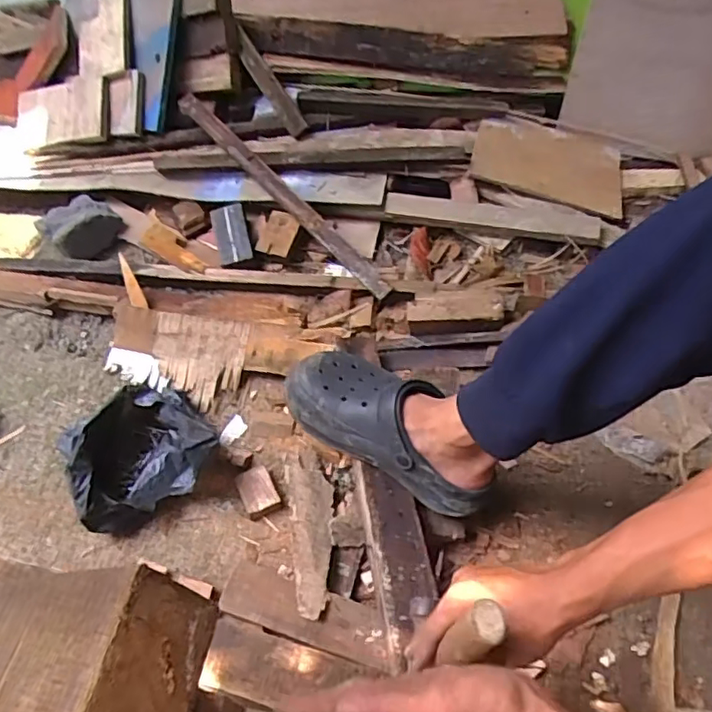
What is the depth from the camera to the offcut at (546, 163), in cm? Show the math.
Edges: (474, 141), (622, 186)
Real span across the view ≈ 27.3 cm
Apparent span = sqrt((622 - 474)^2 + (186 - 141)^2) = 155 px
Focal length ≈ 600 px
Depth = focal length * real span / apparent span = 600 * 27.3 / 155 = 105.7 cm
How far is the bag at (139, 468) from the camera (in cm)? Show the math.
Edges: (80, 522), (212, 424)
Real span across the view ≈ 20.4 cm
Apparent span = sqrt((212 - 80)^2 + (522 - 424)^2) = 164 px
Depth = focal length * real span / apparent span = 600 * 20.4 / 164 = 74.6 cm
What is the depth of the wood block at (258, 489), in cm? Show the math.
Edges: (247, 470), (268, 514)
Real span across the view ≈ 6.1 cm
Apparent span = sqrt((268 - 247)^2 + (514 - 470)^2) = 49 px
Depth = focal length * real span / apparent span = 600 * 6.1 / 49 = 74.7 cm
